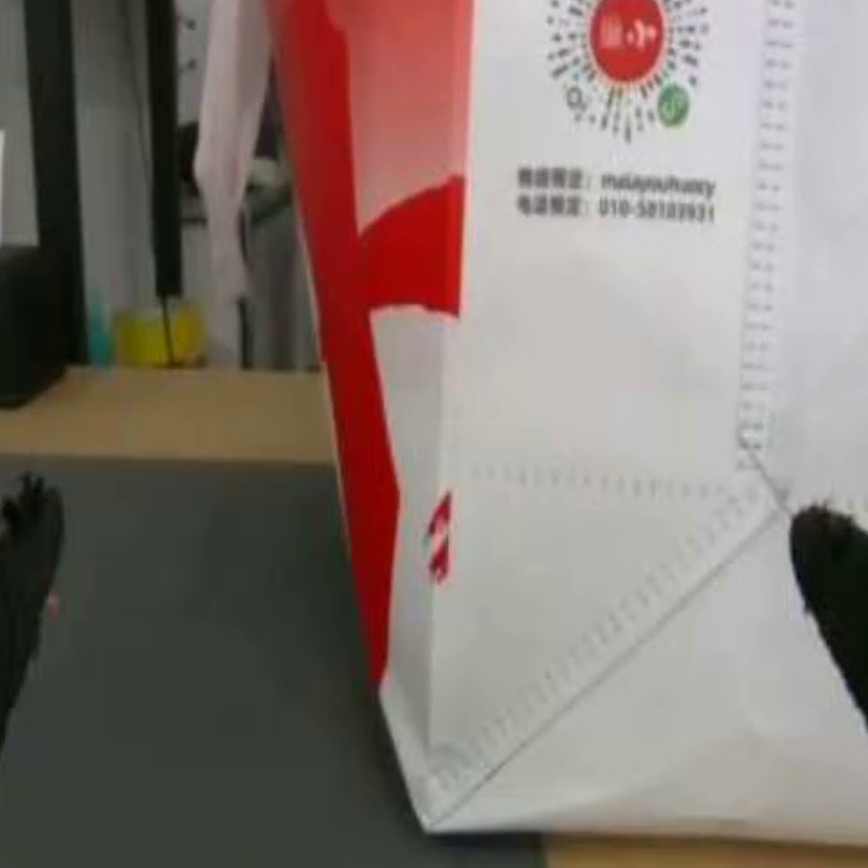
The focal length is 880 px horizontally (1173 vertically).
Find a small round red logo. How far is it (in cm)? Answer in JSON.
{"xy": [631, 31], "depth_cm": 24.6}
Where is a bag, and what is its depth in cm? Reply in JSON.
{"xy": [721, 189], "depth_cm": 25.2}
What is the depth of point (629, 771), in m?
0.289
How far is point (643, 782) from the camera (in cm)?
28.9
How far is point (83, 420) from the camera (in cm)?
71.6
